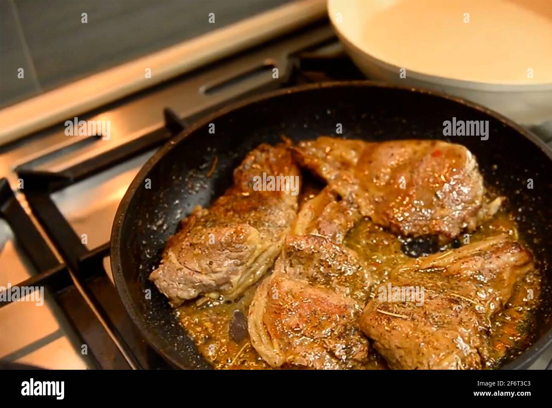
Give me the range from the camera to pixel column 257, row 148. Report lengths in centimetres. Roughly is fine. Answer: 56 cm
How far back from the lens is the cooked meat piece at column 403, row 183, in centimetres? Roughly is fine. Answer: 54 cm
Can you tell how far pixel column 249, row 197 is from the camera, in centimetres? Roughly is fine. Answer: 54 cm
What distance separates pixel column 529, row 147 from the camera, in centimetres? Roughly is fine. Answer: 52 cm
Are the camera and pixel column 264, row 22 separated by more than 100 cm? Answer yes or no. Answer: No
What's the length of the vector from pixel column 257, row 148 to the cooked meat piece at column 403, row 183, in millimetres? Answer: 91 mm
